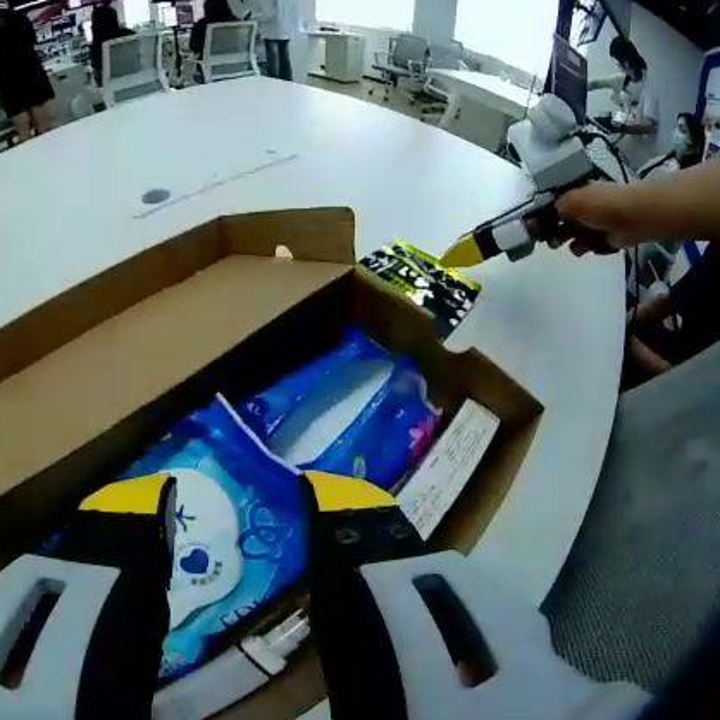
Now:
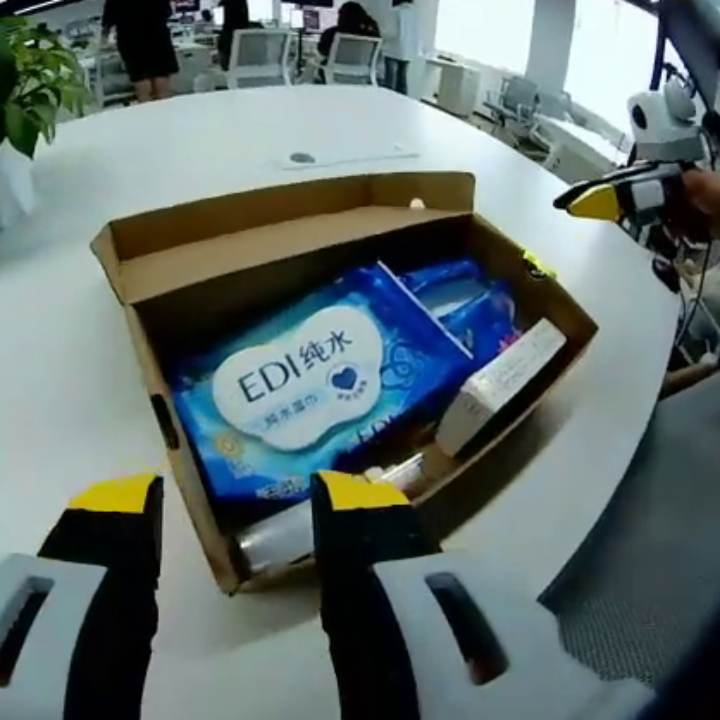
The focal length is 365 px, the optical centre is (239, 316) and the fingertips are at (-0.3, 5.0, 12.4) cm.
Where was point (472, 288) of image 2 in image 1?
[368, 370]
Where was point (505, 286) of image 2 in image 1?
[411, 361]
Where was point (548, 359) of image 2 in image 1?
[472, 470]
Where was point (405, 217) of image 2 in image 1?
[266, 291]
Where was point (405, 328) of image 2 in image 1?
[261, 486]
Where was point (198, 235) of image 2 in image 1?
[39, 352]
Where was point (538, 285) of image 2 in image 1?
[452, 357]
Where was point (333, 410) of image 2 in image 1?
[189, 597]
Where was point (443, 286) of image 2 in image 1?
[326, 384]
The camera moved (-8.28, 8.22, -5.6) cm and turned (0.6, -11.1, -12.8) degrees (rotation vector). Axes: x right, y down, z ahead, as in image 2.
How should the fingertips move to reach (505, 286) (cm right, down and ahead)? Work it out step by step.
Match in image 1: (411, 361)
Lens distortion: too large to triangulate
Depth ≈ 24.4 cm
Right of the camera ≈ 22.2 cm
Down from the camera ≈ -2.5 cm
From the fingertips = (right, down, depth) − fingertips = (22.2, -2.5, 24.4) − (-0.3, 5.0, 12.4) = (22.5, -7.5, 12.0) cm
Is that point where the fingertips would close? no
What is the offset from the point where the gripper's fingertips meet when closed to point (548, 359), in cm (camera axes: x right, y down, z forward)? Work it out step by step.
Match in image 1: (472, 470)
Lens distortion: too large to triangulate
Depth ≈ 18.6 cm
Right of the camera ≈ 21.8 cm
Down from the camera ≈ 3.0 cm
From the fingertips = (right, down, depth) − fingertips = (21.8, 3.0, 18.6) − (-0.3, 5.0, 12.4) = (22.1, -2.0, 6.2) cm
Is that point where the fingertips would close? no
